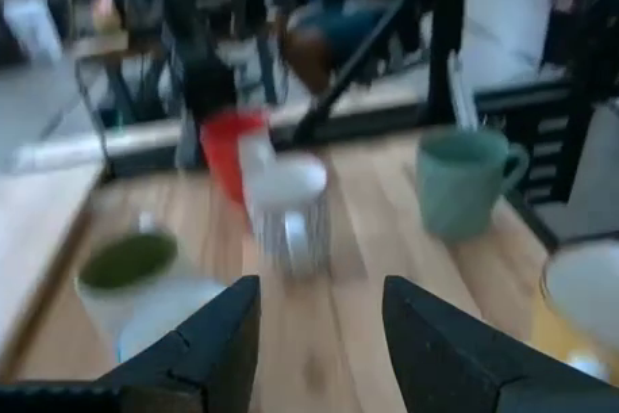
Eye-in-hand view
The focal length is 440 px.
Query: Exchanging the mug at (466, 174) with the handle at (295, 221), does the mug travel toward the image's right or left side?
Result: Left.
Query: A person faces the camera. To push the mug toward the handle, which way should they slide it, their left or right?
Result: Right.
